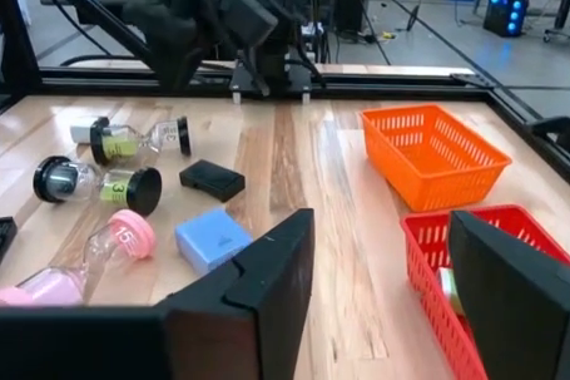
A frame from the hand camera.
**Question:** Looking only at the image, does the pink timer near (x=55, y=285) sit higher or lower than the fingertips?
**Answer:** Lower.

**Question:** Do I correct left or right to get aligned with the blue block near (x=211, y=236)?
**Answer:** Left.

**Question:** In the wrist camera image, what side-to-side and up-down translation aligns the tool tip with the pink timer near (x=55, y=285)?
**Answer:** 8.2 inches to the left, then 4.9 inches down.

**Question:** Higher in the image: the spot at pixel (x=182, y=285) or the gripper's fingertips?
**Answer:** The gripper's fingertips.

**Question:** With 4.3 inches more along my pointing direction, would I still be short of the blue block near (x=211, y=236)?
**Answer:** Yes.

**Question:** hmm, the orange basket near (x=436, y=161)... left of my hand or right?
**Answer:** Right.

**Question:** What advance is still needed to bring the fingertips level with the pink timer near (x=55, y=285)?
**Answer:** About 5.2 inches.

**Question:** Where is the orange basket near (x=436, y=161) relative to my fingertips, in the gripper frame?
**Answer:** 4.2 inches to the right, then 5.2 inches down, then 15.2 inches forward.

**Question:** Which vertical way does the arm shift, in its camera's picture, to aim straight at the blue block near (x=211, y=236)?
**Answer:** Down.

